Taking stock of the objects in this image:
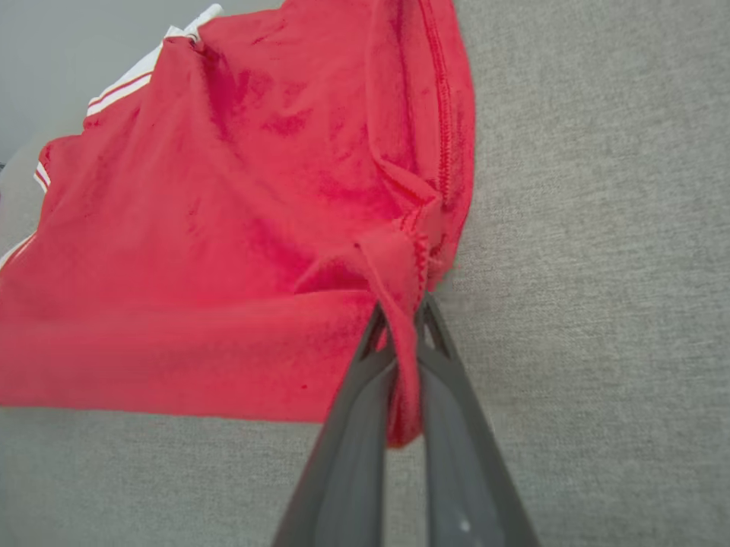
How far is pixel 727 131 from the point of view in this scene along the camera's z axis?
0.120 metres

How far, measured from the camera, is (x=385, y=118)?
171 mm

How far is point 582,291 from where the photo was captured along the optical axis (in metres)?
0.126

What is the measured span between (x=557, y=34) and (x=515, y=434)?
0.174 metres

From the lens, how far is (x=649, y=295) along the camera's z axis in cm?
11.7

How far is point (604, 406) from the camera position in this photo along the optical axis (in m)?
0.114

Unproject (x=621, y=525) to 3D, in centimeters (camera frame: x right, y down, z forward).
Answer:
(7.7, 7.6, 10.6)

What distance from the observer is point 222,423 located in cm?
18.0

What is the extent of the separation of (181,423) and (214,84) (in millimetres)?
204

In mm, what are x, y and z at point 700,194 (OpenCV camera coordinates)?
(114, -27, 118)

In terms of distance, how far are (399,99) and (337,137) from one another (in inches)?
1.44

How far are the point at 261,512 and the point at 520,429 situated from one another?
115mm

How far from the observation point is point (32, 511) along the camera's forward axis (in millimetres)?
240

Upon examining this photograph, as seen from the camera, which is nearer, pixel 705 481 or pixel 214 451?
pixel 705 481

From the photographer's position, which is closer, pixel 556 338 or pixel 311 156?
pixel 556 338

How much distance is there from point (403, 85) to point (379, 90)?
0.014m

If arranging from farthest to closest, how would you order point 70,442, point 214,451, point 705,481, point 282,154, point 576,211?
point 70,442 → point 282,154 → point 214,451 → point 576,211 → point 705,481

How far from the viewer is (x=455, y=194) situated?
0.154 metres

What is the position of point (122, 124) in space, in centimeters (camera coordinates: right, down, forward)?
(-18.6, -11.5, 29.6)

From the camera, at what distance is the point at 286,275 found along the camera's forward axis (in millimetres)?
177

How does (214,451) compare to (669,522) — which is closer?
(669,522)

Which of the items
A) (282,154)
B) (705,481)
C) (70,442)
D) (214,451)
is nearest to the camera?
(705,481)
